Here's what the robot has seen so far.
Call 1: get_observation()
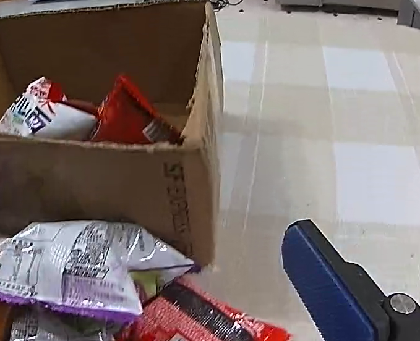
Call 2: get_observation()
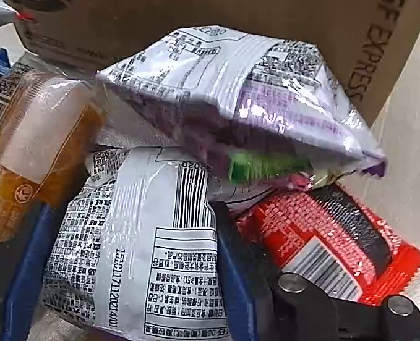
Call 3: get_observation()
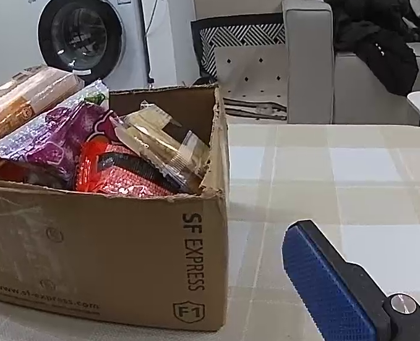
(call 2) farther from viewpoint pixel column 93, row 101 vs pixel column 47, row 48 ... Pixel column 47, row 48
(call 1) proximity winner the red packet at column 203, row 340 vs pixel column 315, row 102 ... The red packet at column 203, row 340
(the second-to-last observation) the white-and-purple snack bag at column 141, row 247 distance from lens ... 3.9 in
